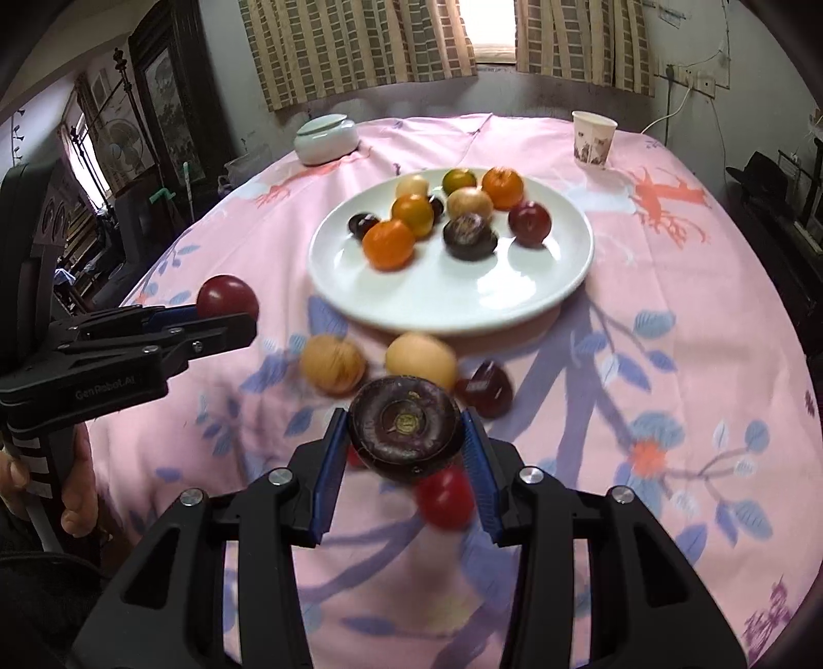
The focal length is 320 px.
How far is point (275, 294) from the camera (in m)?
0.29
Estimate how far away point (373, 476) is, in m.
0.17
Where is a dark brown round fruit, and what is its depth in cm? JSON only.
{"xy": [404, 423], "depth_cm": 10.8}
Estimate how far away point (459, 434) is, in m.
0.11
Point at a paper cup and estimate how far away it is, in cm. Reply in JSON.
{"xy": [592, 128], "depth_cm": 32.3}
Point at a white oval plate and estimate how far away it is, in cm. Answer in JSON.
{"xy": [438, 294], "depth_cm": 24.7}
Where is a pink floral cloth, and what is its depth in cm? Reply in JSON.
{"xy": [667, 382], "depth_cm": 16.1}
